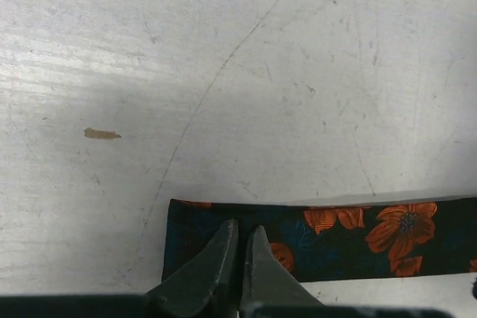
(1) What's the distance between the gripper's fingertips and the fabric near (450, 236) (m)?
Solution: 0.129
